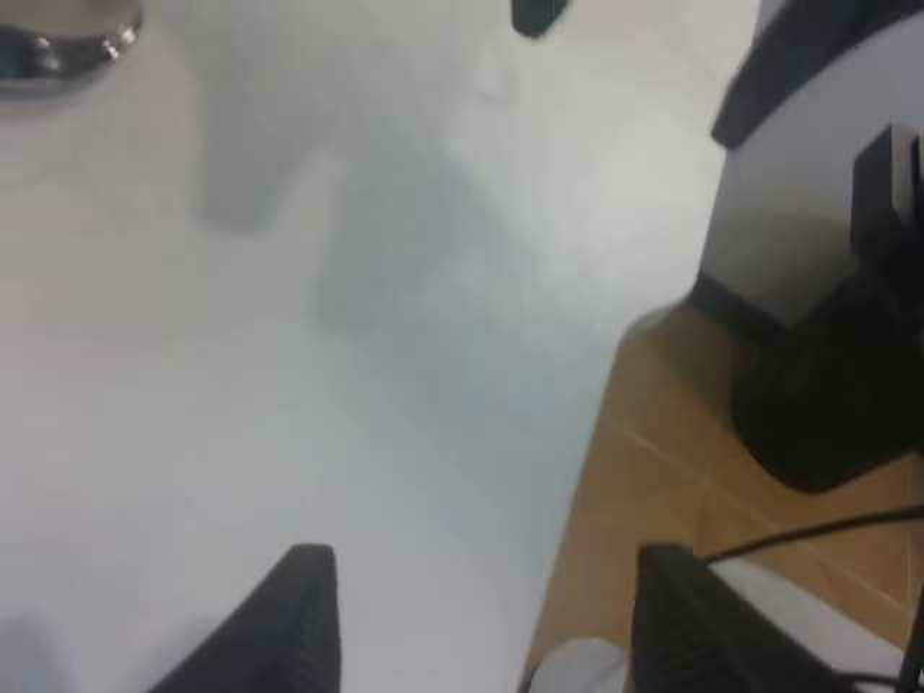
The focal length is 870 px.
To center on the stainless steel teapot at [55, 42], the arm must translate left.
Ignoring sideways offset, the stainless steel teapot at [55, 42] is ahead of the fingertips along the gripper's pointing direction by 6.5in.
